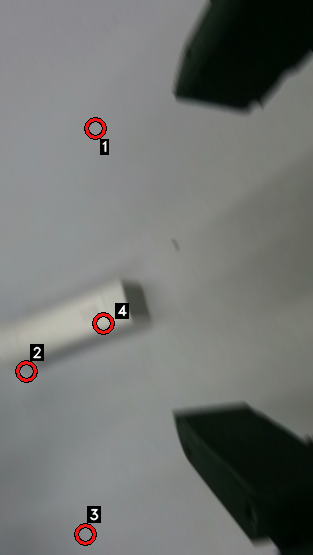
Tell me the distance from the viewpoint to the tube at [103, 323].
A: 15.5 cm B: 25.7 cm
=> A
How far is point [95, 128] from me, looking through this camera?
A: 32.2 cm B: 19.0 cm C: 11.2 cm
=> B
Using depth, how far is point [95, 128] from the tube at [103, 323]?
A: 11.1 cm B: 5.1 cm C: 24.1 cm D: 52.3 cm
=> A
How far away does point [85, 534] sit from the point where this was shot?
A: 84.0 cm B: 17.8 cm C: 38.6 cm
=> B
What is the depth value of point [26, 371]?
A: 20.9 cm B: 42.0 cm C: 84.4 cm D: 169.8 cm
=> A
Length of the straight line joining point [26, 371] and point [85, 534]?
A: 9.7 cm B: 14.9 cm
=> A
